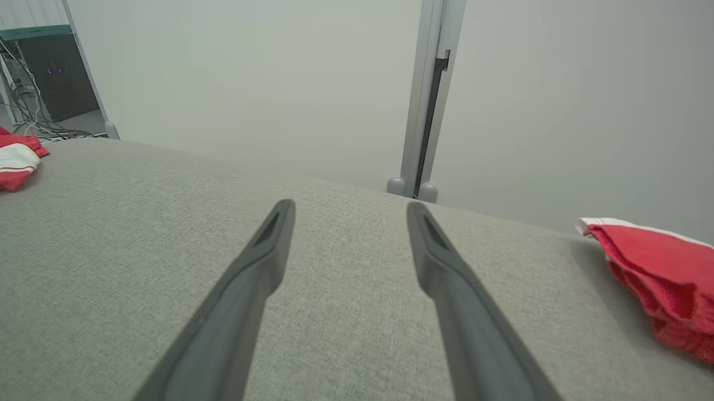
Between the spot at pixel (628, 166) and the pale wall at (246, 75), what's the distance? Measure in centimeters. Answer: 75 centimetres
How far is the pale wall at (246, 75) from me, looking through this camera? Measure in centimeters. Answer: 62 centimetres
Which has more distance from the camera: the spot at pixel (394, 57) or the spot at pixel (85, 346)? Answer: the spot at pixel (394, 57)
The spot at pixel (82, 294): less than 8.4 centimetres from camera? Yes or no? Answer: no
Not the pixel distance, the real one: how far is the spot at pixel (82, 294) from the spot at pixel (394, 57)? Measure in centimeters. Answer: 52 centimetres
Can you tell how far the spot at pixel (628, 166) is from the camera? Measure in centimeters. Answer: 45 centimetres
Tell me how far into the scene the spot at pixel (585, 277) sits, measured from the camera. Measure in centimeters. Answer: 23 centimetres
please estimate depth for the spot at pixel (203, 135)
Measure in centimeters. Answer: 77 centimetres
